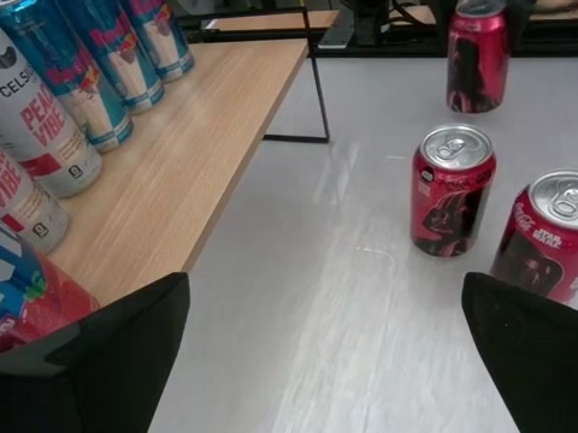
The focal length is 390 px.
In comparison to the blue can near (164, 25), how is the red Coca-Cola can near (565, 227) placed relative to the camera: farther or closer?
closer
If the gripper travels 3 in the way it's pointing, do its fingertips stop short of the point level with the red cola can near (455, 161)?
yes
Which horizontal direction must the red Coca-Cola can near (565, 227) itself travel to be centred in the picture?
left
For the red Coca-Cola can near (565, 227), the stationary target, which direction must the blue can near (164, 25) be moved horizontally in the image?
right
The blue can near (164, 25) stays where it is. Does the red Coca-Cola can near (565, 227) need to move up or down in the image to get there?
up
